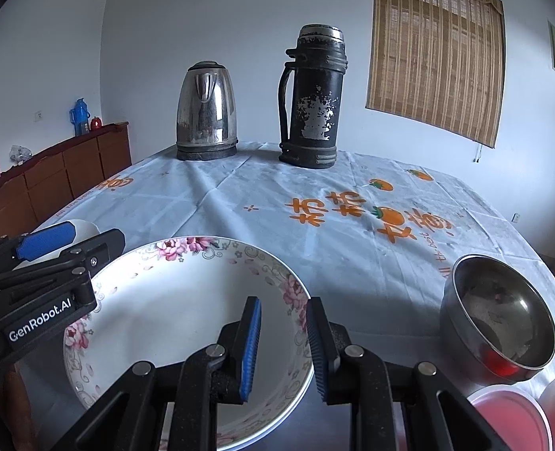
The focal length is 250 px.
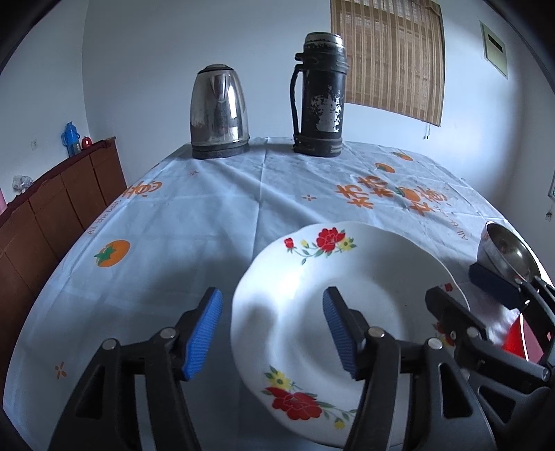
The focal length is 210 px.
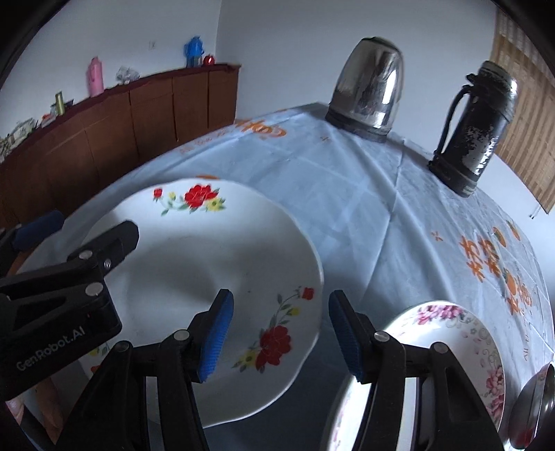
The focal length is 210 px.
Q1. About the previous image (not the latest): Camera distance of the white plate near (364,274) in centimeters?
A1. 17.1

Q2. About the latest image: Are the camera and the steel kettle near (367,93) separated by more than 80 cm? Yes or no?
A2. No

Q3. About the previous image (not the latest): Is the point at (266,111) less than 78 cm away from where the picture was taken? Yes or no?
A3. No

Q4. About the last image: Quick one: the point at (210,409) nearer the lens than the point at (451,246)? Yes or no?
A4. Yes

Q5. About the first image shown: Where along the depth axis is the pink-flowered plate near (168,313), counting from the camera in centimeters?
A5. 17.3

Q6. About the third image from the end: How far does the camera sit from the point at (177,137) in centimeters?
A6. 56.2

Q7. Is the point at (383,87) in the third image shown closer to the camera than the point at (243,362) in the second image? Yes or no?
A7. No

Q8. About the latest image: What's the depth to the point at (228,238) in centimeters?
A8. 16.3

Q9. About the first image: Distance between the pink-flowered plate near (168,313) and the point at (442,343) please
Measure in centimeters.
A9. 23.5

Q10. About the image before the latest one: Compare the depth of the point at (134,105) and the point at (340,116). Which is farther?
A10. point at (134,105)

